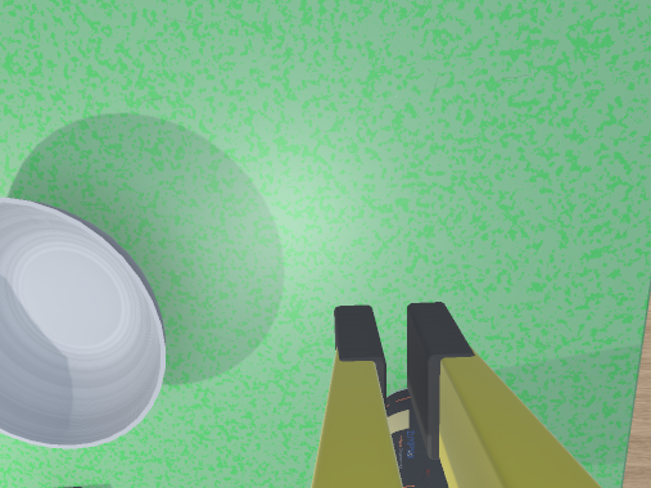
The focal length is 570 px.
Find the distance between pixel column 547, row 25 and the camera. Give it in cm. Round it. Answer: 29 centimeters.
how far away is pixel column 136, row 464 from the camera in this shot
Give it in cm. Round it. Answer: 44 centimeters.
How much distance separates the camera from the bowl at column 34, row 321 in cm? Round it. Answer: 40 centimeters.
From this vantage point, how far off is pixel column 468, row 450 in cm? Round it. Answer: 8 centimeters.
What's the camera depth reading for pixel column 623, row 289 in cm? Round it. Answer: 34 centimeters.
